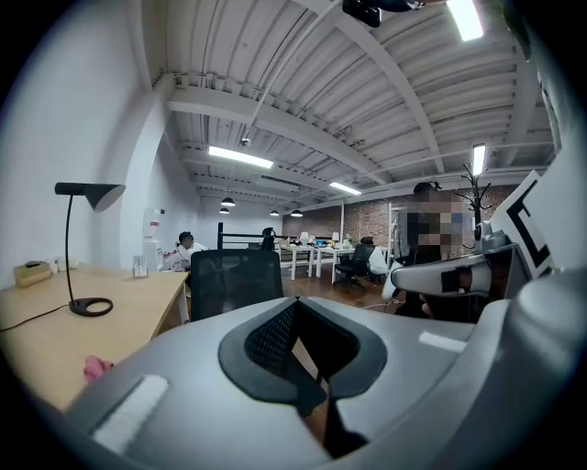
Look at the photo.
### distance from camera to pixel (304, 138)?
2.03 m

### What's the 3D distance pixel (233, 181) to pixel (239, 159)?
2.55 m

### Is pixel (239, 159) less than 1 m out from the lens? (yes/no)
no

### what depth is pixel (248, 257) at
0.75 m

